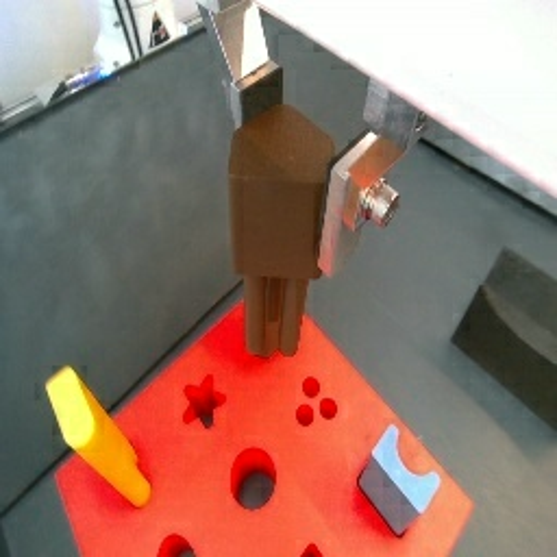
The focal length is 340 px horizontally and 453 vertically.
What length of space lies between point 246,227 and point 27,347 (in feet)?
0.911

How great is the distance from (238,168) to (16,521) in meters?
0.333

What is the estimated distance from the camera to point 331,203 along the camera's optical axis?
11.5 cm

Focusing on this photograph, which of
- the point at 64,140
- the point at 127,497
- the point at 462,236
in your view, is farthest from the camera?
the point at 462,236

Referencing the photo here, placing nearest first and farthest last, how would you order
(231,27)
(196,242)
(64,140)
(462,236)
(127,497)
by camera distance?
(231,27)
(127,497)
(64,140)
(196,242)
(462,236)

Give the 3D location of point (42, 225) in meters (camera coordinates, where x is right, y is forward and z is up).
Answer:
(-0.213, 0.314, 0.039)

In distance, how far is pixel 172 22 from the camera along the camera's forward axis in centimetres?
52.0

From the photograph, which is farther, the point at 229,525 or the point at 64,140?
the point at 64,140

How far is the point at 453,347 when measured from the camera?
14.65 inches

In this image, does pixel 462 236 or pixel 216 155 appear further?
pixel 462 236

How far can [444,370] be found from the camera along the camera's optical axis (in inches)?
14.11

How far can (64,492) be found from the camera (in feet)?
0.865

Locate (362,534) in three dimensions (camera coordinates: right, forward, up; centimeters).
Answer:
(6.5, 24.4, -13.7)

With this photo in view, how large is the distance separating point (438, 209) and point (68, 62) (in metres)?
0.790

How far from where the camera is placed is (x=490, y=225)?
46.0 cm

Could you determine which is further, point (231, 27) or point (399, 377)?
point (399, 377)

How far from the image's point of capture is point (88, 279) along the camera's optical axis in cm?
33.3

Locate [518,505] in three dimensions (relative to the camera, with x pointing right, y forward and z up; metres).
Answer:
(0.216, 0.295, -0.148)

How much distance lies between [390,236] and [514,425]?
0.211 metres

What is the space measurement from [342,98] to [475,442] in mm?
369

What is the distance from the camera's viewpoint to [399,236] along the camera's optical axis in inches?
17.89

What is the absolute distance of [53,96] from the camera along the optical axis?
0.557m

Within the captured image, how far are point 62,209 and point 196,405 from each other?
0.622 feet
